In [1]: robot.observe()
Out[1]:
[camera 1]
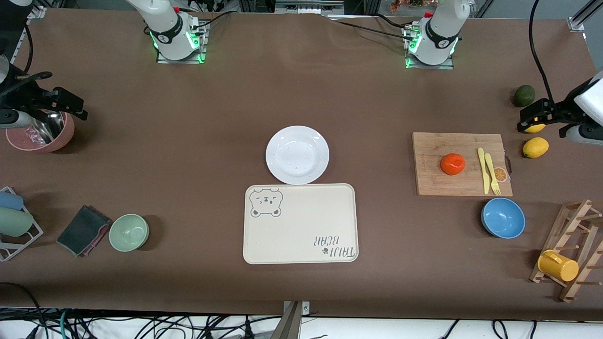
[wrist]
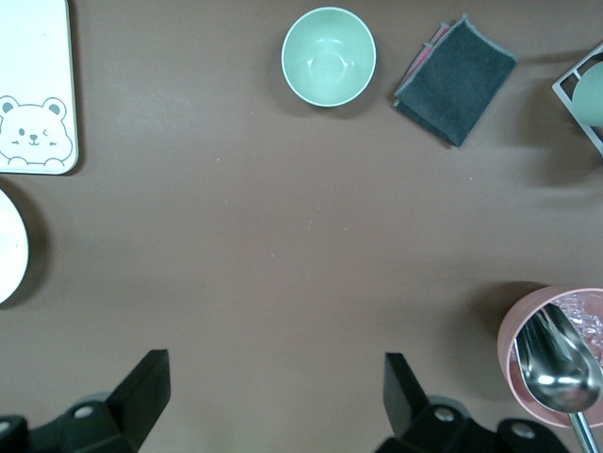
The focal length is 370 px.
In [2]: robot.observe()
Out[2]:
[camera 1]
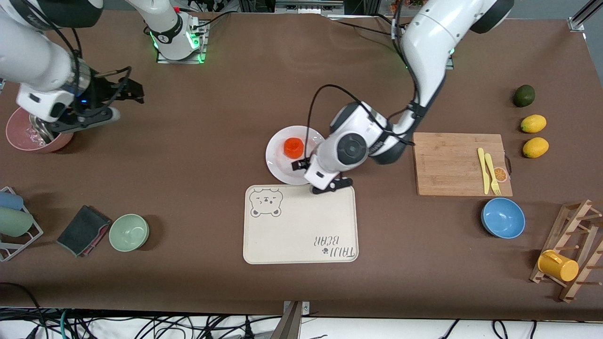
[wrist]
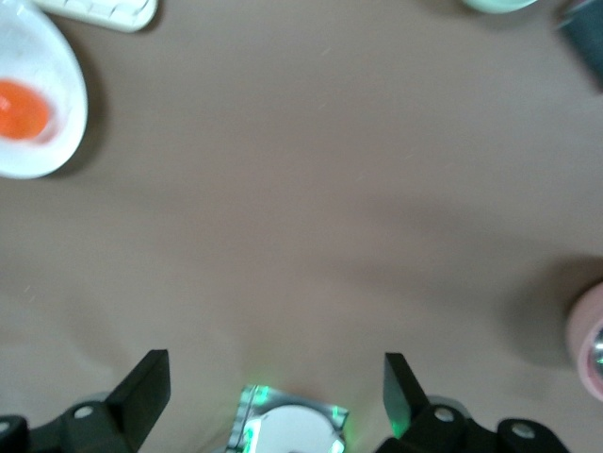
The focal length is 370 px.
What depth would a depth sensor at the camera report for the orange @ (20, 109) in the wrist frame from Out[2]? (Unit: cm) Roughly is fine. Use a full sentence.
The orange @ (20, 109) in the wrist frame from Out[2] lies at roughly 45 cm from the camera.
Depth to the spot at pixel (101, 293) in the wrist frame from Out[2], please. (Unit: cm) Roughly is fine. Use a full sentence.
Measured from the camera, the spot at pixel (101, 293) in the wrist frame from Out[2] is 61 cm away.
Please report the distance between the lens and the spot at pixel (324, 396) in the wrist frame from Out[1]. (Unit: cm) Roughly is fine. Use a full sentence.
The camera sees the spot at pixel (324, 396) in the wrist frame from Out[1] at a depth of 60 cm.
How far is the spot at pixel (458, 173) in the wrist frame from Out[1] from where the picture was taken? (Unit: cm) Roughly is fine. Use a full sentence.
The distance from the camera to the spot at pixel (458, 173) in the wrist frame from Out[1] is 54 cm.
